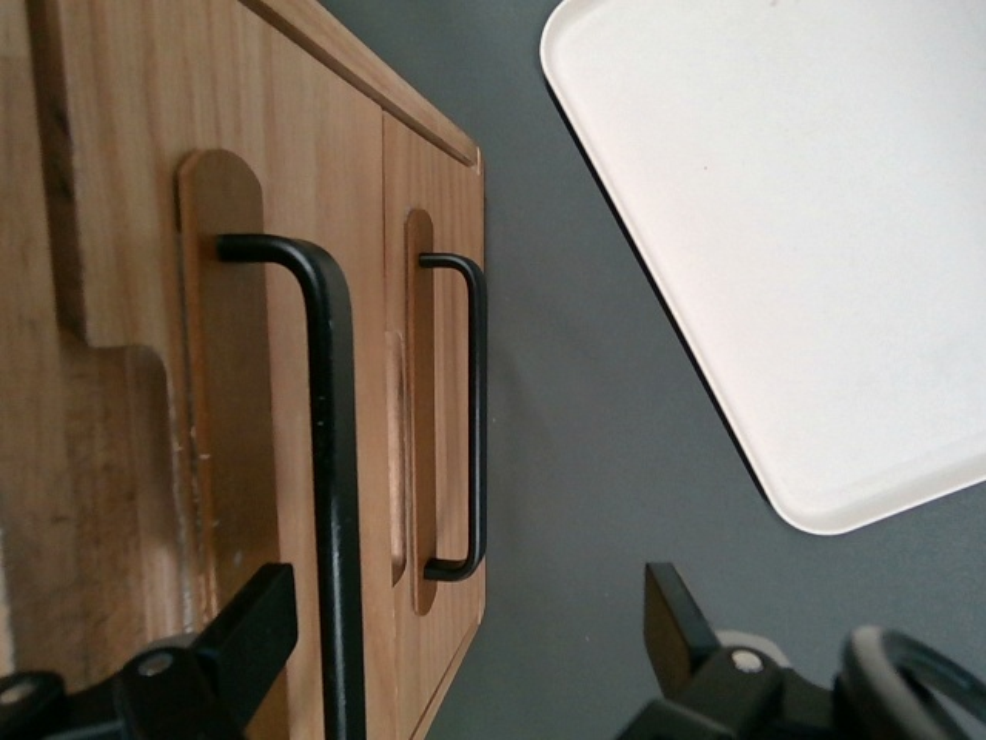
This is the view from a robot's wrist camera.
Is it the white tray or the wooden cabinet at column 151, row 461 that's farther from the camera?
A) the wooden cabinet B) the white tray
B
